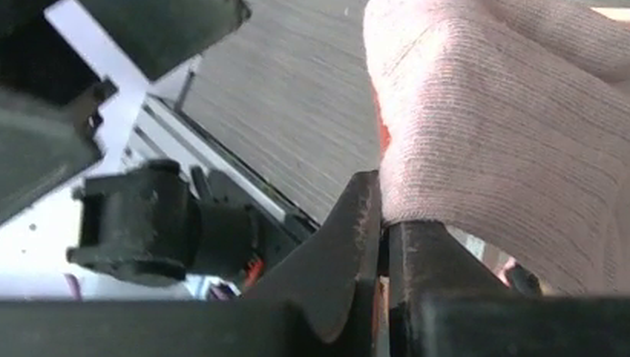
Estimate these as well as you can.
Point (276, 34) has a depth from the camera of 0.652 m.
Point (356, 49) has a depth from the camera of 0.549 m.
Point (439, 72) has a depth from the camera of 0.133 m.
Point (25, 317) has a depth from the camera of 0.037 m.
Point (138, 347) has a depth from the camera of 0.035 m.
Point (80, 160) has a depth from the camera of 0.198 m.
